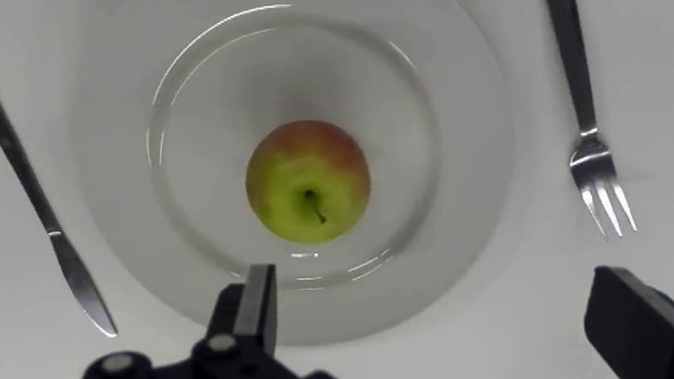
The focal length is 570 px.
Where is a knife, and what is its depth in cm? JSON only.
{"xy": [33, 194], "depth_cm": 37.3}
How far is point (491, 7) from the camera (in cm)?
31.6
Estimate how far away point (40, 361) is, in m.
0.434
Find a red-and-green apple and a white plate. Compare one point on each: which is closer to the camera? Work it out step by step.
Red-and-green apple: pixel (309, 181), depth ≈ 28.6 cm
White plate: pixel (468, 95), depth ≈ 32.0 cm
Comparison: 28.6 < 32.0
Answer: red-and-green apple
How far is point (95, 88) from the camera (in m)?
0.320
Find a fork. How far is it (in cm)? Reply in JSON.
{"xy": [570, 57], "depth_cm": 32.2}
